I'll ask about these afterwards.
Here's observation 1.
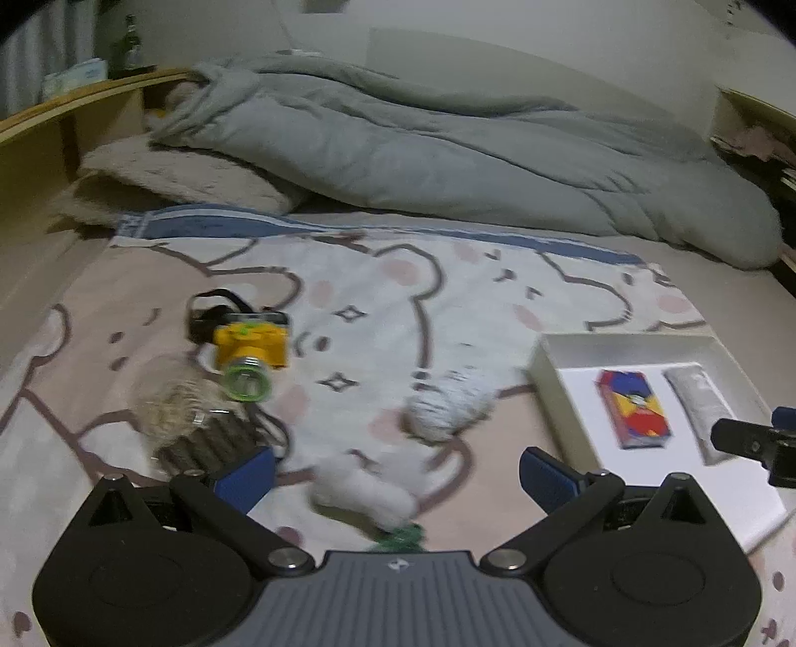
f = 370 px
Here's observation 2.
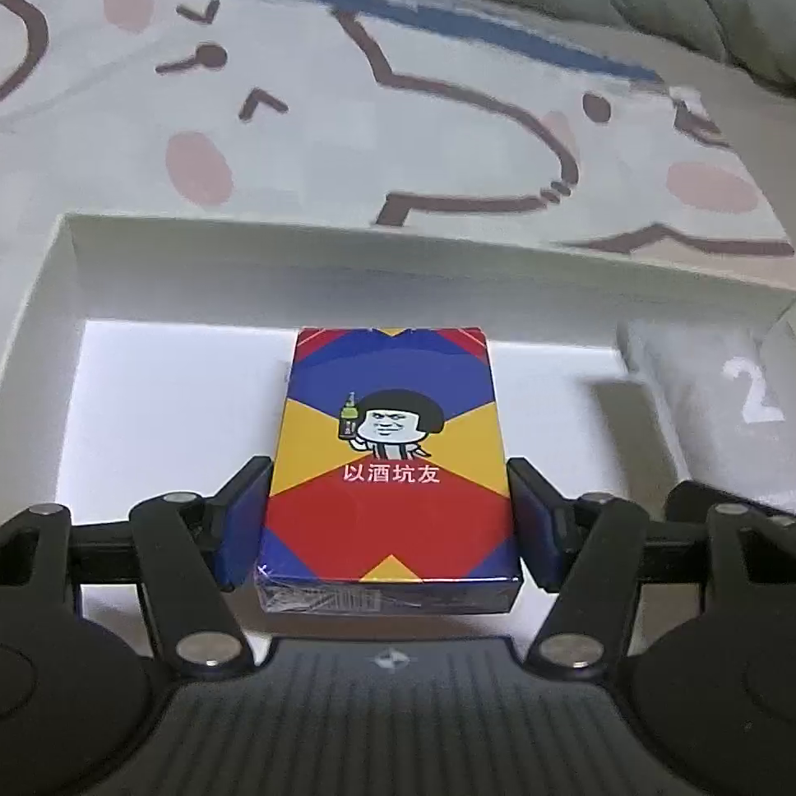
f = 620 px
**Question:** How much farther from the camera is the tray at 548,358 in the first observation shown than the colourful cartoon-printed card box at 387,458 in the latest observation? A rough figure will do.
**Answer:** 186 mm

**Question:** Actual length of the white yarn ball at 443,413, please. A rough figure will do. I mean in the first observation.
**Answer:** about 81 mm

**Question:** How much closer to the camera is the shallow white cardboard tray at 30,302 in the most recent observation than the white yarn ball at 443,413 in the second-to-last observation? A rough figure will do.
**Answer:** 145 mm

